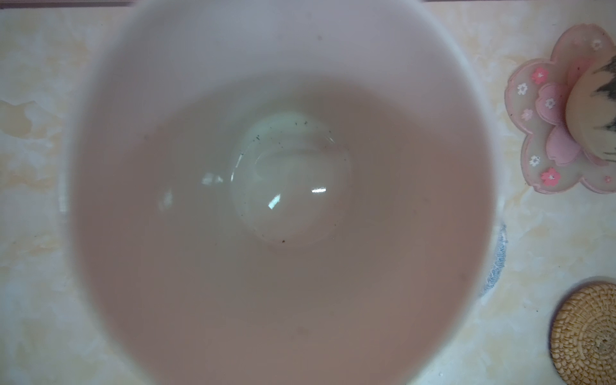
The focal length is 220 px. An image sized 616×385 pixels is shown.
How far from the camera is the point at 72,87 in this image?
0.183 meters

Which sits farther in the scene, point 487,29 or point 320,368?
point 487,29

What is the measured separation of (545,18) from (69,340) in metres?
0.518

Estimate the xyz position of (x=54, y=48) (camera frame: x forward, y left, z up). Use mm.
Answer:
(182, 210, 110)

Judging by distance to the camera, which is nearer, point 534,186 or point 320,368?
point 320,368

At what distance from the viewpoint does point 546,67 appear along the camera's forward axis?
207mm

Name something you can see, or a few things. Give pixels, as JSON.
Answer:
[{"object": "lavender-grey cup", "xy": [286, 187]}]

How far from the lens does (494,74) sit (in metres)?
0.205

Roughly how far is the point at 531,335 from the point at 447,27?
29.3 cm

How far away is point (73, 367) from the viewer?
0.190m

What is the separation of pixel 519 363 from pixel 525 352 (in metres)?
0.012

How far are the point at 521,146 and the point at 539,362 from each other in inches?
7.98

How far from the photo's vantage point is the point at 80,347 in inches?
7.46

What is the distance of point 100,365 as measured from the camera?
0.191 metres

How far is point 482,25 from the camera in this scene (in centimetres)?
20.3

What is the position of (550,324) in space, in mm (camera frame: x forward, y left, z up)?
(215, -247, -128)

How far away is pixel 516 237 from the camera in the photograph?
21.1cm

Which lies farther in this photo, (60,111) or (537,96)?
(537,96)
